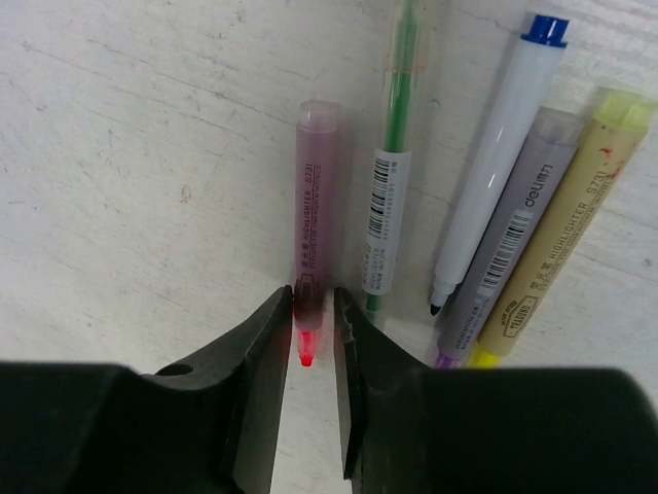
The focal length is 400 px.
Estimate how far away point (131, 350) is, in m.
0.215
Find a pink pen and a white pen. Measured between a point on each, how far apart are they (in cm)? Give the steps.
Pink pen: pixel (316, 197), depth ≈ 12.2 cm
White pen: pixel (494, 175), depth ≈ 10.4 cm
Gap across the image ≈ 4.7 cm
Depth gap = 12.2 - 10.4 = 1.8 cm
Straight-line distance = √(gap across the image² + depth gap²) = √(4.7² + 1.8²) = 5.0 cm
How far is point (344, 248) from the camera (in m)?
0.137
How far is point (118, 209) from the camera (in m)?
0.160
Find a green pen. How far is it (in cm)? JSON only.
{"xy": [391, 197], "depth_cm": 11.3}
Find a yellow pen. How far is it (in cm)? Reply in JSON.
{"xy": [576, 206], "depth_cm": 9.7}
